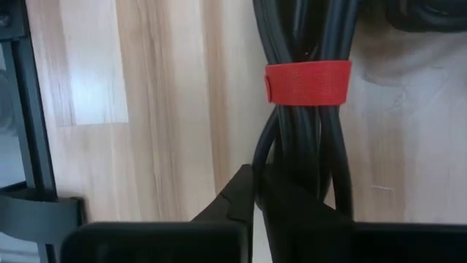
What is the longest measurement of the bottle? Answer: No bottle in view, so I can't say.
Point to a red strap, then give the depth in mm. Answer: 308,82, 78 mm
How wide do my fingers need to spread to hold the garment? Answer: I can't tell, because I don't see any garment.
